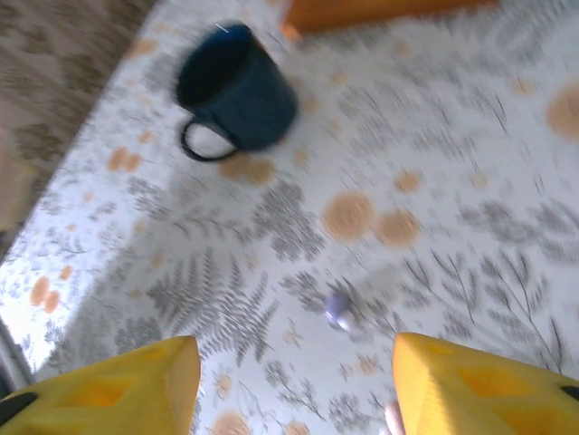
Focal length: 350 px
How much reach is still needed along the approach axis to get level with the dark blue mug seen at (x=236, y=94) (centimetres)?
Around 22.7 centimetres.
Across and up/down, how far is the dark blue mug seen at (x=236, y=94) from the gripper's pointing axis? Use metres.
Left 0.044 metres; up 0.041 metres.
